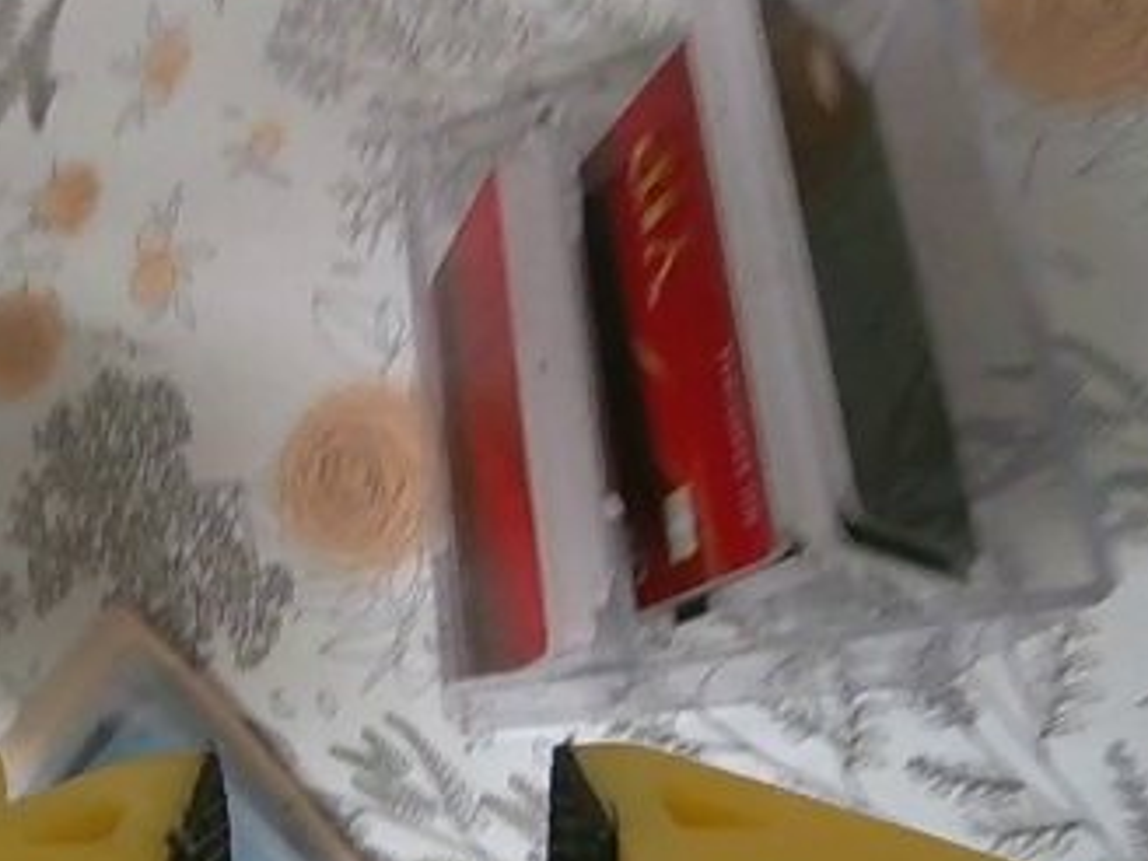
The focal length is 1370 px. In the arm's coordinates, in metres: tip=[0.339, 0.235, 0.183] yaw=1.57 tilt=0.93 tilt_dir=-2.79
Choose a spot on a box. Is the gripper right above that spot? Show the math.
Box: at (789, 484)
Going straight down, the gripper lands at: (804, 847)
Gap right in the picture ~ 0.017 m
Gap up in the picture ~ 0.042 m
Picture right, in the arm's axes = (cos(yaw), sin(yaw)) = (cos(1.57), sin(1.57)) = (0.001, 1.000)
Picture up, in the arm's axes = (-sin(yaw), cos(yaw)) = (-1.000, 0.001)
Move = gap right * picture right + gap up * picture up = 0.017 * (0.001, 1.000) + 0.042 * (-1.000, 0.001) = (-0.042, 0.017) m
New position = tip + move = (0.339, 0.235) + (-0.042, 0.017) = (0.297, 0.252) m
Length of the move = sqrt((-0.042)**2 + 0.017**2) = 0.045 m
Lined up (within 0.02 m)? 0.045 >= 0.02, so no
